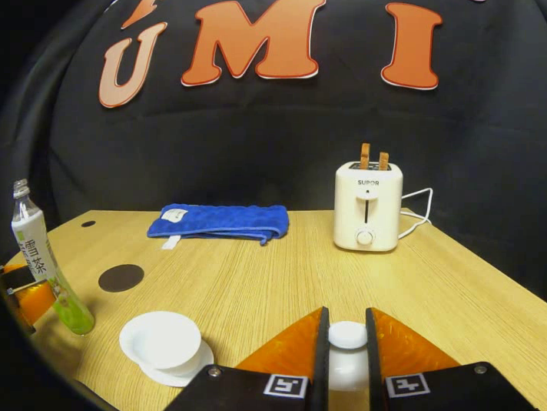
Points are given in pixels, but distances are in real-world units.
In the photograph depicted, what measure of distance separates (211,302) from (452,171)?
2.245 ft

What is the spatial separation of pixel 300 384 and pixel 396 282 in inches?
11.57

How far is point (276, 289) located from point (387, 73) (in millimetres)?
598

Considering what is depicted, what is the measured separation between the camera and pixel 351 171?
1.333 feet

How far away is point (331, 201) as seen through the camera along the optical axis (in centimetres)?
65.5

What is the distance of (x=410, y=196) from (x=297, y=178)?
32.3 centimetres

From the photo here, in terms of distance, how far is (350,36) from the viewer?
18.38 inches

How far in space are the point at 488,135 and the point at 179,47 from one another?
35.61 inches

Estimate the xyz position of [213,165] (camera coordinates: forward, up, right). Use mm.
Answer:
(653, 120, -168)

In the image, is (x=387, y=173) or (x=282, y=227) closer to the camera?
(x=387, y=173)

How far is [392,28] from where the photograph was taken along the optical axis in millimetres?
430

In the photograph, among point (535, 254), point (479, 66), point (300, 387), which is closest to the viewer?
point (300, 387)

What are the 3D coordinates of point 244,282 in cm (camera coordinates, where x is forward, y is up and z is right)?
(34.8, -12.6, -4.7)

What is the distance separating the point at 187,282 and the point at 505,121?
82.1cm

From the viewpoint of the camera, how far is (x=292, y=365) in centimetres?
8.6

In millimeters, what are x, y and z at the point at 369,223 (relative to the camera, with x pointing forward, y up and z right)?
(400, -36, 163)

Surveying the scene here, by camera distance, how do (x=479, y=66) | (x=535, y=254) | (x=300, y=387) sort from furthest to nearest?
(x=479, y=66), (x=535, y=254), (x=300, y=387)

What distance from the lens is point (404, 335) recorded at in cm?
9.7

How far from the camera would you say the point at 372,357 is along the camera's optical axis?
8.3 cm

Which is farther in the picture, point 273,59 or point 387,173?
point 273,59

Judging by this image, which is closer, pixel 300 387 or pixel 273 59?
pixel 300 387

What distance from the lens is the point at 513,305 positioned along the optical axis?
17.4 centimetres

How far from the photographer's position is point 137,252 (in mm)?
445
